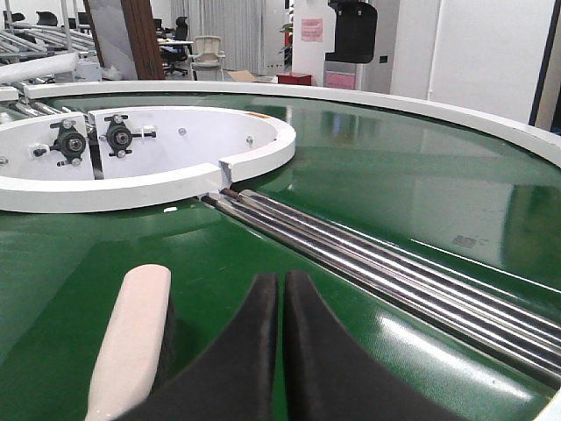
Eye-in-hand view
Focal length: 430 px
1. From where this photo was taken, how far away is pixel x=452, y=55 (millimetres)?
About 3310 mm.
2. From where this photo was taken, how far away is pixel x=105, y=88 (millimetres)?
About 1537 mm.
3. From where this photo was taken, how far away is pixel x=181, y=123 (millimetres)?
About 1115 mm.
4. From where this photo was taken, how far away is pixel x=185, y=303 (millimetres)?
About 408 mm.
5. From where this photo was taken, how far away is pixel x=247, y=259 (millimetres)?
About 482 mm.
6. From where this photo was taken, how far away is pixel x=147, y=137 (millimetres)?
About 1105 mm.
